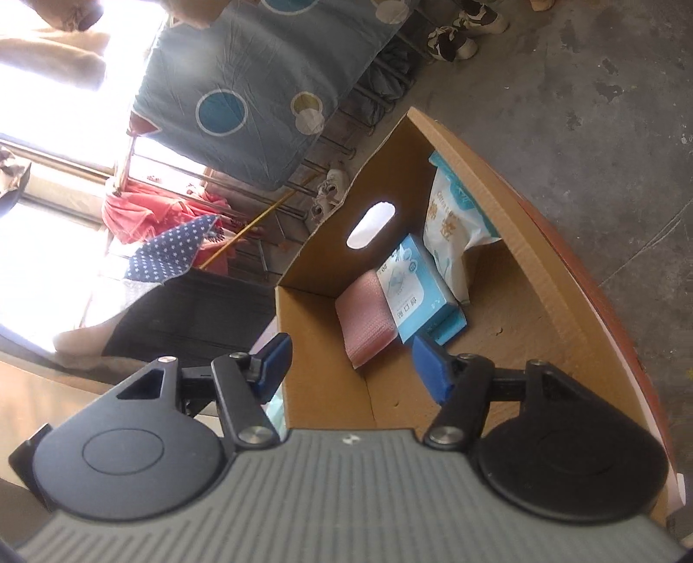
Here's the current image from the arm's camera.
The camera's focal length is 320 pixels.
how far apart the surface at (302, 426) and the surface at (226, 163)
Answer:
129.4cm.
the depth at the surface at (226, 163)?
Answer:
131.6cm.
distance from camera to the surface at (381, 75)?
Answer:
118.3cm.
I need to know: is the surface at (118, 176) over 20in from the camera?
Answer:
Yep.
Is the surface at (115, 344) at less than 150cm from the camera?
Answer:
Yep.
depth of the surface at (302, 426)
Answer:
30.7cm.
